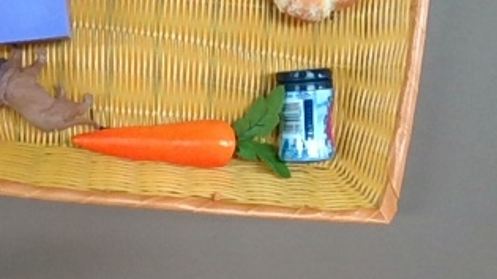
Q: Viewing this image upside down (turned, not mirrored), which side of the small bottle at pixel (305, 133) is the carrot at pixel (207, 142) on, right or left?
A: right
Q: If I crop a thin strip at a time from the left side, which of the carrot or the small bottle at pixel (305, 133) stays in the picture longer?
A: the small bottle
